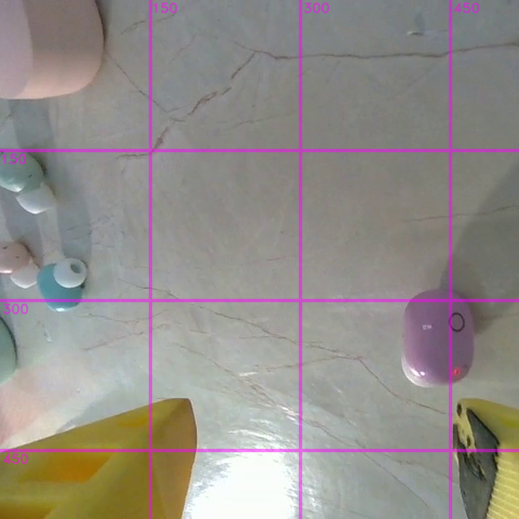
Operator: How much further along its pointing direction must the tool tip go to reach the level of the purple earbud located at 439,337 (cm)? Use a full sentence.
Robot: The along-axis distance from the fingertips to the purple earbud located at 439,337 works out to 0.8 cm.
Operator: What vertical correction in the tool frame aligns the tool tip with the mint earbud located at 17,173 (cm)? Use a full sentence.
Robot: In the gripper's frame, the mint earbud located at 17,173 sits relative to its pointing line, up or down, at 3.2 cm up.
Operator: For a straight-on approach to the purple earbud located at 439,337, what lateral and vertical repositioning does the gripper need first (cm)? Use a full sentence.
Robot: Before approaching the purple earbud located at 439,337, the arm must first move 2.5 cm right and 1.6 cm up.
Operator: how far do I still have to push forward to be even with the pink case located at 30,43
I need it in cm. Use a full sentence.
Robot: The approach depth from the fingertips to the pink case located at 30,43 is about 5.1 cm.
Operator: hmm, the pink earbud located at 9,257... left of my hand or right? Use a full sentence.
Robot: From the hand's current position, the pink earbud located at 9,257 is to the left.
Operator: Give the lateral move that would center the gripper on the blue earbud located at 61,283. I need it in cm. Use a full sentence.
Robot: To be in line with the blue earbud located at 61,283, the fingertips should slide 10.8 cm left.
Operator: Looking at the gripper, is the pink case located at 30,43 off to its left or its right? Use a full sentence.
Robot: To bring the tool in line with the pink case located at 30,43, nudge it left.
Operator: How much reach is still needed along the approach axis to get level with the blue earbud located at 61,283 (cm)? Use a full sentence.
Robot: The blue earbud located at 61,283 lies ahead of the gripper tips, along the gripper axis, by 8.5 cm.
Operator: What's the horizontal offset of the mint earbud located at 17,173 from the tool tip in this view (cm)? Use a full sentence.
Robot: The TCP must translate sideways to align with the mint earbud located at 17,173, by 11.5 cm left.
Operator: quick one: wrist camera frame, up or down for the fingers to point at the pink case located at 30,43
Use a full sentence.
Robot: For pointing at the pink case located at 30,43, the required shift in the wrist image is up.
